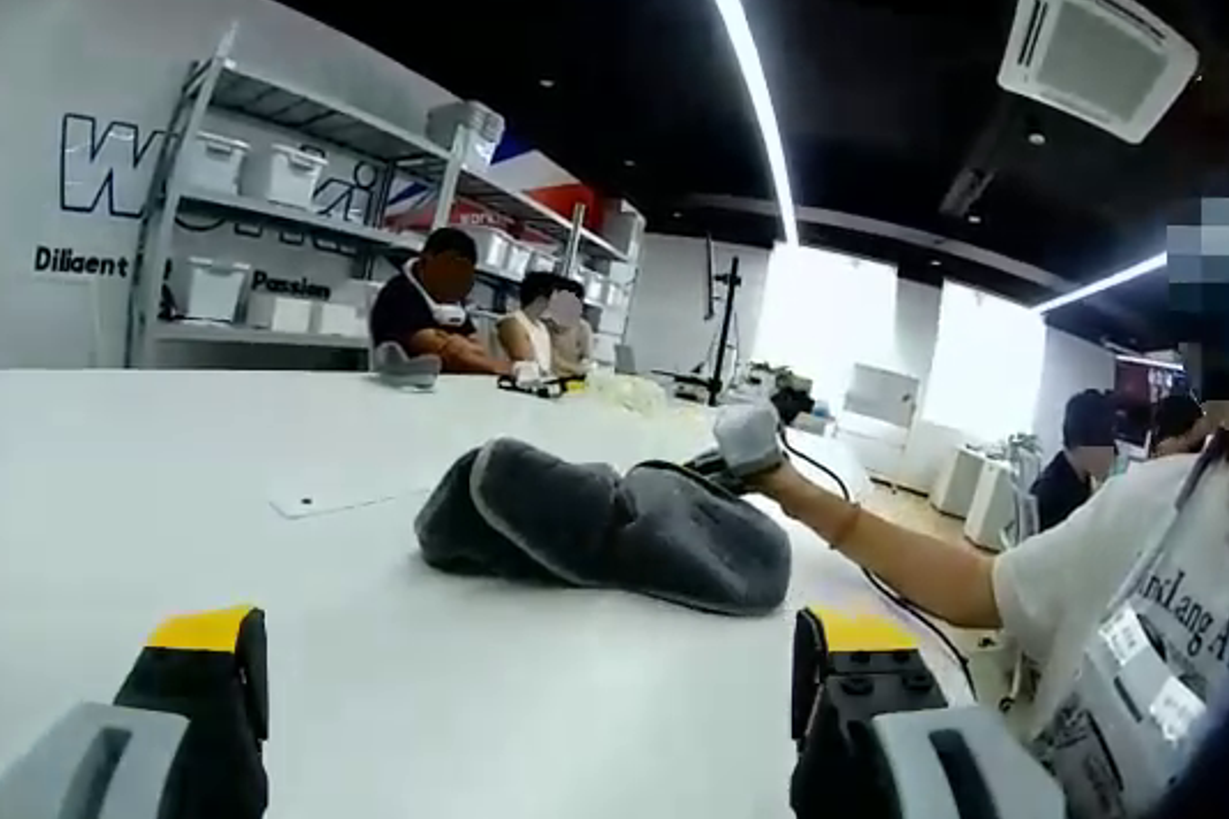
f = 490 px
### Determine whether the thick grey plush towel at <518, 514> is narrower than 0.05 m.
No.

